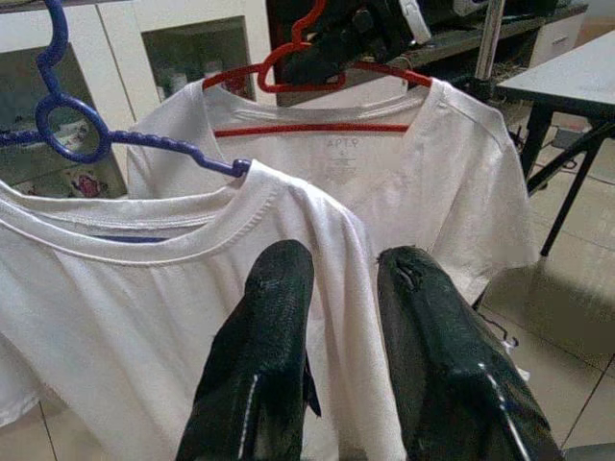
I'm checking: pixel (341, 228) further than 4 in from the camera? Yep.
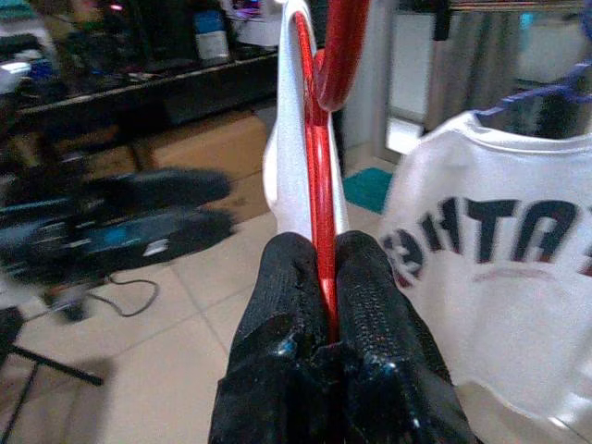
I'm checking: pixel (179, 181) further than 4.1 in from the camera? Yep.
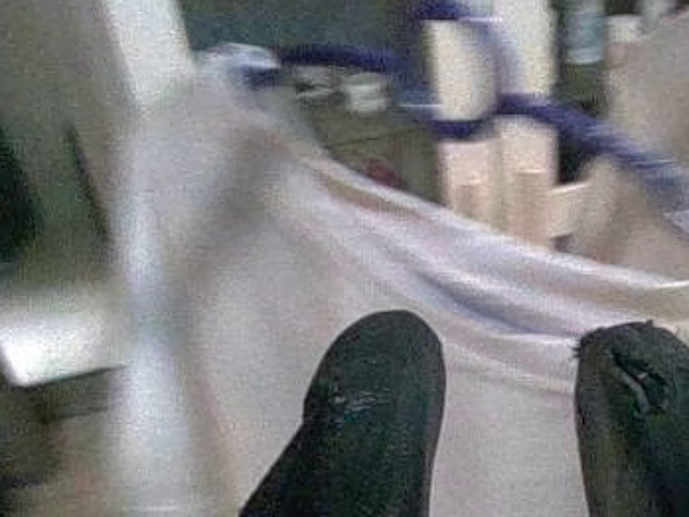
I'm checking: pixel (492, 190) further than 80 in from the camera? Nope.
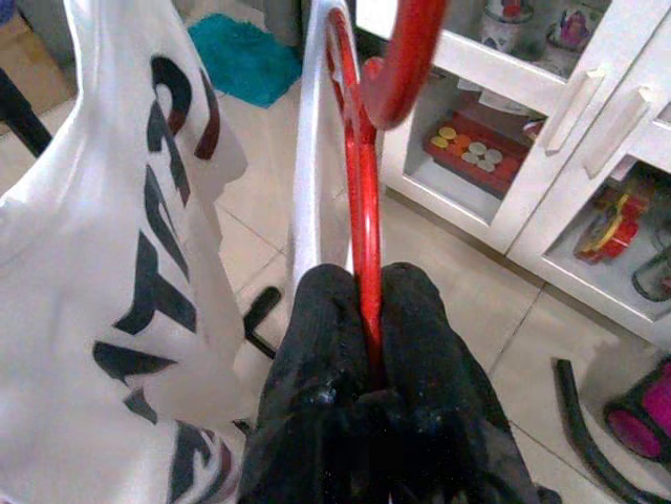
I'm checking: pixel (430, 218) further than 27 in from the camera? Yep.
